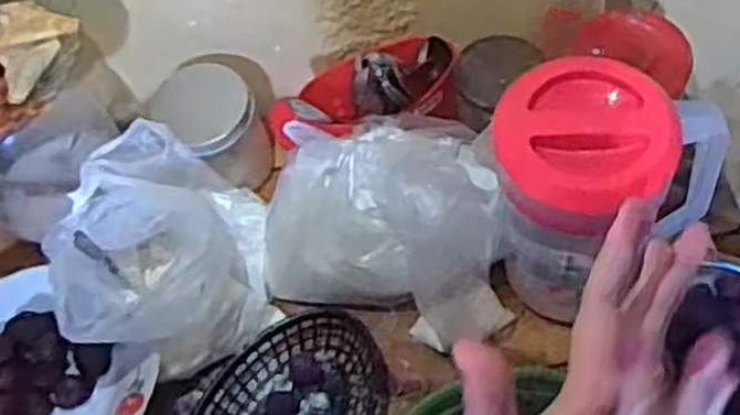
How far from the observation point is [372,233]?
2.371 ft

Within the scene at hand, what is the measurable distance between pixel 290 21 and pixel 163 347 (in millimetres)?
322

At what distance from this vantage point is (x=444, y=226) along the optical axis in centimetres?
68.6

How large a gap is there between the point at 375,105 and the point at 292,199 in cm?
11.8

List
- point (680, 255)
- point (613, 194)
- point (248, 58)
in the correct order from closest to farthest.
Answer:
point (680, 255)
point (613, 194)
point (248, 58)

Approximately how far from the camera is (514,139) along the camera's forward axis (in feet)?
1.936

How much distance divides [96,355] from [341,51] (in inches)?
14.35

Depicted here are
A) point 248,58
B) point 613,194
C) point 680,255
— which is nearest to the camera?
point 680,255

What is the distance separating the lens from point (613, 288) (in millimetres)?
331

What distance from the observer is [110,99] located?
0.904 metres

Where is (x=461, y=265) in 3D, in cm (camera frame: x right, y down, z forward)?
(7.6, 4.7, 71.0)

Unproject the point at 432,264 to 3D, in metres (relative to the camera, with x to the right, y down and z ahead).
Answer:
(0.052, 0.045, 0.691)

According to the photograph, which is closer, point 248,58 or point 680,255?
point 680,255

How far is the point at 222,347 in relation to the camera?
2.515ft

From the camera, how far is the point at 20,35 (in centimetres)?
69.0

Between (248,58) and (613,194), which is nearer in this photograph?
(613,194)

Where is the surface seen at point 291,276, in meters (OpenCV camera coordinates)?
(-0.064, 0.059, 0.769)

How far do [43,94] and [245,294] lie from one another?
22.7 centimetres

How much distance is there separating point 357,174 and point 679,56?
28.9 cm

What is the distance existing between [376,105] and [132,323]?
276 millimetres

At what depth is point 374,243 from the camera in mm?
725

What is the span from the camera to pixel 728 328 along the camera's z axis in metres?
0.657
